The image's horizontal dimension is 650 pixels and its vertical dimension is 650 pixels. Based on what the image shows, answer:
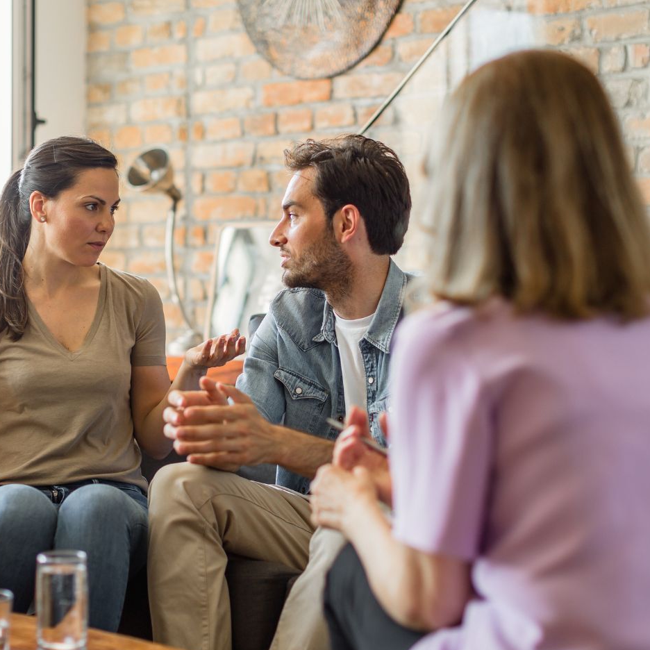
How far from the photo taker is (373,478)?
1.22m

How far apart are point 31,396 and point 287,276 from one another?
0.55m

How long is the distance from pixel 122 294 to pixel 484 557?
138 cm

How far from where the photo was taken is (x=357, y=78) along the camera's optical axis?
11.6 ft

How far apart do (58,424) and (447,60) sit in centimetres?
127

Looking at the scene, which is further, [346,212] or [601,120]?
[346,212]

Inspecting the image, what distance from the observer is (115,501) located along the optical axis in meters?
1.77

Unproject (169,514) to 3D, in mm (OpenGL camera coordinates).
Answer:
(-263, -321, -1762)

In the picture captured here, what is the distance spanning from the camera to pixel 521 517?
88cm

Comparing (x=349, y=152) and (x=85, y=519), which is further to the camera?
(x=349, y=152)

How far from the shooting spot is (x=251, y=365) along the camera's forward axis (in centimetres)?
209

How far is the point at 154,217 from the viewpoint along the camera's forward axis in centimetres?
402

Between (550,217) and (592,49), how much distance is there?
1.48 meters

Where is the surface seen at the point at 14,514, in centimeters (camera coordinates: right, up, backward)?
(-52, -32, -176)

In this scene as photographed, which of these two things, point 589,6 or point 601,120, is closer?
point 601,120

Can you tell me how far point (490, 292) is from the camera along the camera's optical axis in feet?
2.95

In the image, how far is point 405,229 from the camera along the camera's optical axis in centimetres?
224

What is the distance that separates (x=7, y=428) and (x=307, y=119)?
6.43 ft

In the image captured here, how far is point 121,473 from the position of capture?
201 centimetres

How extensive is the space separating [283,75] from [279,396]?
1.92 m

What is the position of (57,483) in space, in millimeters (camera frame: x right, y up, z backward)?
(-499, -296, -1950)

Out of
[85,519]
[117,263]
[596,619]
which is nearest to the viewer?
[596,619]

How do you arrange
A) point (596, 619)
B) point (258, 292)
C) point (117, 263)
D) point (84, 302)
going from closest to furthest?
point (596, 619) < point (84, 302) < point (258, 292) < point (117, 263)
